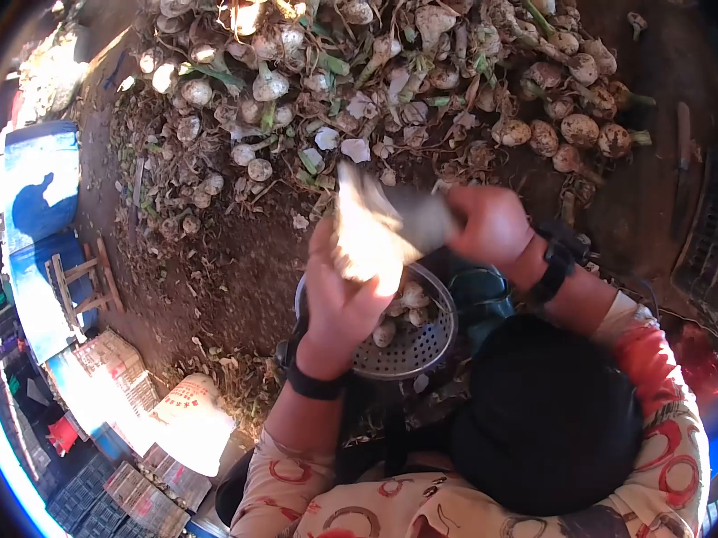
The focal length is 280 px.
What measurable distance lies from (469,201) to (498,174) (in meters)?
0.21

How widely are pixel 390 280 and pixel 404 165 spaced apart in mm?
293

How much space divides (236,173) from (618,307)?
2.076 ft

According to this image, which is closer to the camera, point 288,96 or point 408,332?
point 288,96

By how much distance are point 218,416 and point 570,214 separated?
0.97 meters

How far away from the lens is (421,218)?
0.749 ft

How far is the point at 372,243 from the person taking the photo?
192mm

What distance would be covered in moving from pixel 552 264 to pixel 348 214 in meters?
0.20

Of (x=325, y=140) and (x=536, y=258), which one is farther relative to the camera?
(x=325, y=140)

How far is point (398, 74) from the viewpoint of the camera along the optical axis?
1.029 feet

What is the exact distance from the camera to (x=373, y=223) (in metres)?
0.19

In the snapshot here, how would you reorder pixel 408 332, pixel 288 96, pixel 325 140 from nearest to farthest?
pixel 288 96
pixel 325 140
pixel 408 332

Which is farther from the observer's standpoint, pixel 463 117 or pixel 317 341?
pixel 463 117

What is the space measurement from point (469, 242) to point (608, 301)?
0.17 m

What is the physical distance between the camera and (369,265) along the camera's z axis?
7.46 inches

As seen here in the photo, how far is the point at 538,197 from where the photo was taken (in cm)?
38.9

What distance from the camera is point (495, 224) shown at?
0.23 m

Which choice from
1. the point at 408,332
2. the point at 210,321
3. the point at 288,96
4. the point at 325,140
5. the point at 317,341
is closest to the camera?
the point at 317,341

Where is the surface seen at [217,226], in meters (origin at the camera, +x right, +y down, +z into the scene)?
(-0.306, -0.092, 0.539)

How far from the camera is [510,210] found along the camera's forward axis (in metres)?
0.23

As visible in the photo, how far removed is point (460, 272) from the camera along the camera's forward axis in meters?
0.42

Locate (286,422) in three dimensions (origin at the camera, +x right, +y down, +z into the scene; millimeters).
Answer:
(-74, 153, 241)

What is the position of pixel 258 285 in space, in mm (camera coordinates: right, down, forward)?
(-219, 35, 577)
